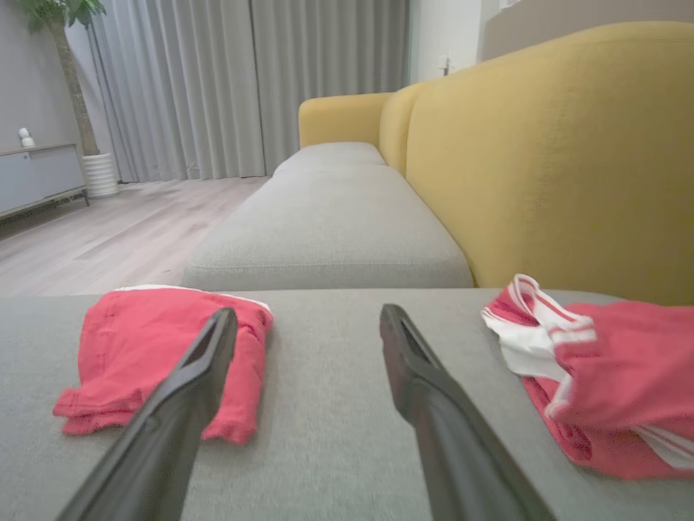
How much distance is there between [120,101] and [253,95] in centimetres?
135.1

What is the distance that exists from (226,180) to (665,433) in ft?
12.462

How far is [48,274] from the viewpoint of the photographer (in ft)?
4.780

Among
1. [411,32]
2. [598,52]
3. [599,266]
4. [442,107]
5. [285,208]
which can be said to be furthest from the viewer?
[411,32]

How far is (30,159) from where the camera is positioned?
7.262 ft

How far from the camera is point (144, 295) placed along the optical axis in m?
0.314

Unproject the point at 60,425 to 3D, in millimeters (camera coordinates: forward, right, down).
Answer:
(229, -212, 122)

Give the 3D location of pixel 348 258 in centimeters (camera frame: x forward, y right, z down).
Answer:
(65.1, 0.2, -0.3)

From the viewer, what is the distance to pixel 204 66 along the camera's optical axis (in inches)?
132.28

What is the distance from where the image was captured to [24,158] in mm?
2166

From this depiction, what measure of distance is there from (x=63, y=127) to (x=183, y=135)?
108.3cm

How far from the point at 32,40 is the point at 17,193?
4.449ft

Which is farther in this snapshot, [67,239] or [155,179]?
[155,179]

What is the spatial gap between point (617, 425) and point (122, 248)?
2075 millimetres

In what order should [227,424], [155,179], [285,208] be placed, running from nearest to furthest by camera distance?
1. [227,424]
2. [285,208]
3. [155,179]

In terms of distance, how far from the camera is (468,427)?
0.227ft

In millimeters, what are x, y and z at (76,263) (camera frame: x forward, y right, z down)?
(1588, -1321, 6)

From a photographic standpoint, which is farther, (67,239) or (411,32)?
(411,32)

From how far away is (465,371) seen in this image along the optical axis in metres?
0.299

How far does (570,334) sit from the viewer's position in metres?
0.239

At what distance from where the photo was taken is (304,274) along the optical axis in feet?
2.096

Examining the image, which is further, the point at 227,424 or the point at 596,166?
the point at 596,166

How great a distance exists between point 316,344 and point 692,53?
0.575 m
